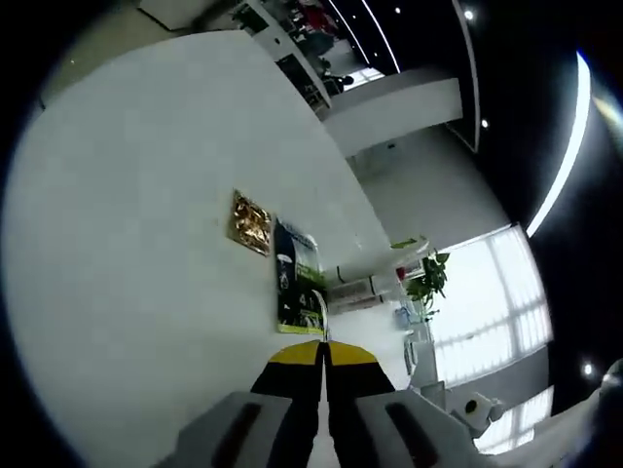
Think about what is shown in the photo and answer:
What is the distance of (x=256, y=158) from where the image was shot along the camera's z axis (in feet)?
0.905

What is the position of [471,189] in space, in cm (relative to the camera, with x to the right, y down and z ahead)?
(218.1, -82.6, 230.2)

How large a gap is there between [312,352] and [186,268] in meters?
0.116

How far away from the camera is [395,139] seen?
10.434 feet

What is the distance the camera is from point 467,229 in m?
2.195

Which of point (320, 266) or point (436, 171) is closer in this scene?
point (320, 266)

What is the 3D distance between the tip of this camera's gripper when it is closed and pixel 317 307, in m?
0.172

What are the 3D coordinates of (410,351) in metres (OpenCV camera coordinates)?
(0.537, 0.625, 1.036)

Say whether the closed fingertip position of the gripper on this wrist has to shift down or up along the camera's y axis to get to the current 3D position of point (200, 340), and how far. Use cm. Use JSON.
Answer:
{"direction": "down", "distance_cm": 2.1}

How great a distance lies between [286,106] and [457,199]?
2774mm

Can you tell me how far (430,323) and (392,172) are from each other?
229.4 cm

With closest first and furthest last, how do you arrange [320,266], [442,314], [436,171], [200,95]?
1. [200,95]
2. [320,266]
3. [442,314]
4. [436,171]

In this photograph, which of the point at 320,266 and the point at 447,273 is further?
the point at 447,273

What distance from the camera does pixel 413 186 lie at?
2.755 metres

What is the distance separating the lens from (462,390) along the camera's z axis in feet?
5.002

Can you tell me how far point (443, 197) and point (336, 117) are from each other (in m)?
1.814

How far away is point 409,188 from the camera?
2.776 metres

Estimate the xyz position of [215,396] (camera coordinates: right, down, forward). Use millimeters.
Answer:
(-82, 116, 113)

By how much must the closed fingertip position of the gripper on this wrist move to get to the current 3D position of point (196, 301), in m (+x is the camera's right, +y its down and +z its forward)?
(-0.095, -0.008, 0.011)

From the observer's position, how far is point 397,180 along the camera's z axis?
291.0 centimetres

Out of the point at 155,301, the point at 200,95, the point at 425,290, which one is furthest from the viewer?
the point at 425,290

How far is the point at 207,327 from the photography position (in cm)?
13.7

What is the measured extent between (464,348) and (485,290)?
29.35 inches

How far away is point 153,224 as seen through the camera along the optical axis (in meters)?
0.117

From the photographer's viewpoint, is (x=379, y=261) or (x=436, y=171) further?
(x=436, y=171)

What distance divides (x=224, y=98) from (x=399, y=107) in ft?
8.699

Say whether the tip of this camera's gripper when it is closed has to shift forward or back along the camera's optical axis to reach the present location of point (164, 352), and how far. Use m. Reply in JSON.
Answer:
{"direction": "back", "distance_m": 0.029}
